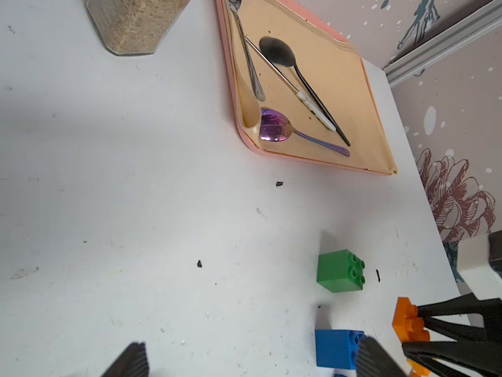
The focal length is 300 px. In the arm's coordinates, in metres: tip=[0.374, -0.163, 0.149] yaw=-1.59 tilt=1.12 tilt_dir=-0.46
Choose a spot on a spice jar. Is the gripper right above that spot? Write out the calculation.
Spice jar: at (142, 0)
Going straight down, the gripper lands at: (106, 350)
Gap right in the image ≈ -0.040 m (measured parallel to the ground, though from here the point appears right of the landing spot)
Gap up in the image ≈ 0.203 m
Image right, in the arm's axes = (cos(yaw), sin(yaw)) = (cos(-1.59), sin(-1.59)) = (-0.019, -1.000)
Image up, in the arm's axes = (-sin(yaw), cos(yaw)) = (1.000, -0.019)
Move = gap right * image right + gap up * image up = -0.040 * (-0.019, -1.000) + 0.203 * (1.000, -0.019) = (0.204, 0.036) m
Goal = tip + move = (0.374, -0.163) + (0.204, 0.036) = (0.578, -0.127) m
Distance to move = sqrt(0.204^2 + 0.036^2) = 0.207 m
Lined up (within 0.02 m)? 0.207 >= 0.02, so no
